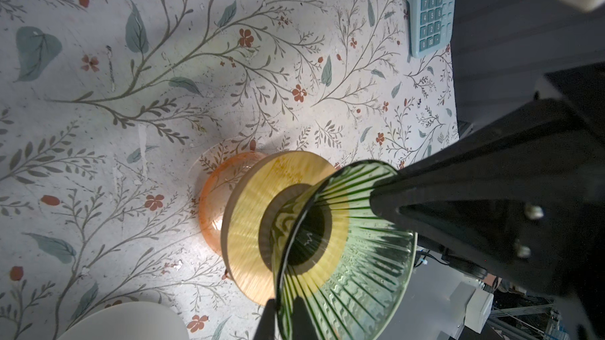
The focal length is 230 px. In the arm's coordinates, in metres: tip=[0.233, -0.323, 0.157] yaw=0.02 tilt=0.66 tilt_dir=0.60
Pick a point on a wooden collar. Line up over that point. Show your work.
Wooden collar: pixel (248, 232)
Spot straight below the gripper: (239, 267)
Gap right in the image ≈ 0.005 m
Gap up in the image ≈ 0.019 m
Image right, in the arm's axes = (cos(yaw), sin(yaw)) = (cos(0.02), sin(0.02)) = (1.000, 0.020)
Image up, in the arm's axes = (-sin(yaw), cos(yaw)) = (-0.020, 1.000)
Move = gap right * image right + gap up * image up = 0.005 * (1.000, 0.020) + 0.019 * (-0.020, 1.000) = (0.005, 0.019) m
Goal = tip + move = (0.233, -0.323) + (0.005, 0.019) = (0.238, -0.304) m
Length of the move = sqrt(0.005^2 + 0.019^2) = 0.01965 m
Already lined up (within 0.02 m)? 0.01965 < 0.02, so yes
